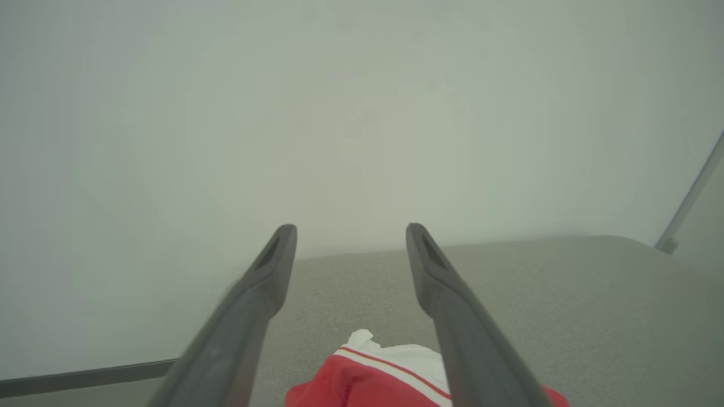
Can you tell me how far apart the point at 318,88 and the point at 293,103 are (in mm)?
43

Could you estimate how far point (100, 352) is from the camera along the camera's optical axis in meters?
0.523

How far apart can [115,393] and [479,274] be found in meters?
0.746

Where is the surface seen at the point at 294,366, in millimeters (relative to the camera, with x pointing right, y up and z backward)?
(-74, -151, -288)

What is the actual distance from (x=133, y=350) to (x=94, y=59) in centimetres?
53.8

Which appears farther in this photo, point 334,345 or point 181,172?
point 181,172

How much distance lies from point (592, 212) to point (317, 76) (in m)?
0.743

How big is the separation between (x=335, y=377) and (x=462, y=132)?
442mm

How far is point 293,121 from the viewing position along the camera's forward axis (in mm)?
416

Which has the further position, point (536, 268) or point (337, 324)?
point (536, 268)

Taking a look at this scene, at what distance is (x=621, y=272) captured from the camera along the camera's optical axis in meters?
0.505

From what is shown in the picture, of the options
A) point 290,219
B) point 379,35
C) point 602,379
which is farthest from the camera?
point 290,219

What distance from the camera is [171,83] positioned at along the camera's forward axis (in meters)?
0.352

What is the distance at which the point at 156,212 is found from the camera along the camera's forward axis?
0.427m

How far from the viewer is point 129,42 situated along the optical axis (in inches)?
12.57

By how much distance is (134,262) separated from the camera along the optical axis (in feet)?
1.497

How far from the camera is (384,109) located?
0.439 m

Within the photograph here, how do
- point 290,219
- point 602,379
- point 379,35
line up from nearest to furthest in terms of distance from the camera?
point 602,379
point 379,35
point 290,219

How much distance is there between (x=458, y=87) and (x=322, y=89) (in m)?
0.221

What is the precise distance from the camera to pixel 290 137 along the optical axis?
16.76 inches

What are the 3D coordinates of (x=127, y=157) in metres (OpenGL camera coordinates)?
(-0.340, 0.096, -0.380)

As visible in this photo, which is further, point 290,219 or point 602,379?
point 290,219

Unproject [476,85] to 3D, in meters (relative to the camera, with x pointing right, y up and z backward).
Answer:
(0.185, 0.230, -0.447)
